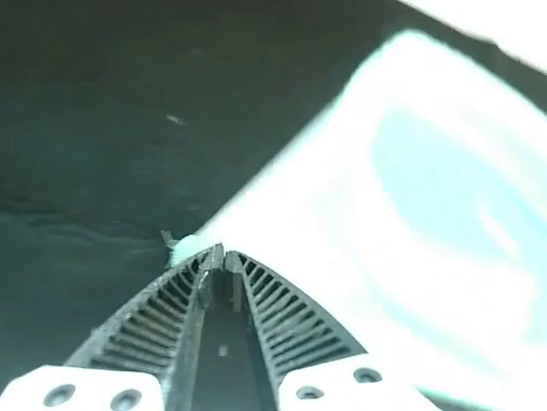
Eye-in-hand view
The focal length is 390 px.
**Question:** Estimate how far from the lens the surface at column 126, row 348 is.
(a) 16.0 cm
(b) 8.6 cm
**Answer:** b

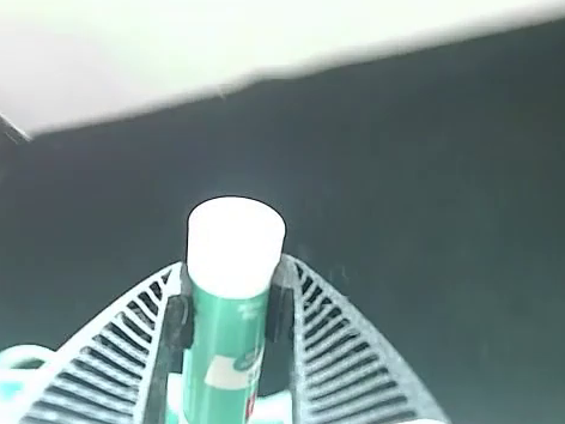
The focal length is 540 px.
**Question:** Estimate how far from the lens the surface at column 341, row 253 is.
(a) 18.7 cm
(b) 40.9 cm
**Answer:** b

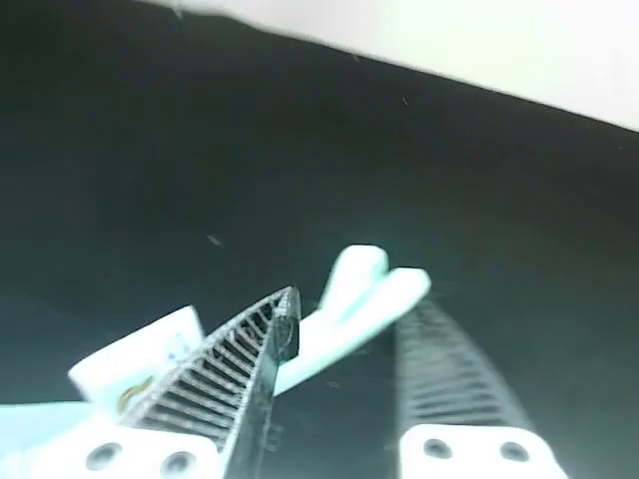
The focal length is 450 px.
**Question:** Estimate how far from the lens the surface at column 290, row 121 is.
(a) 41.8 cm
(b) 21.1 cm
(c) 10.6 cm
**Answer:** a

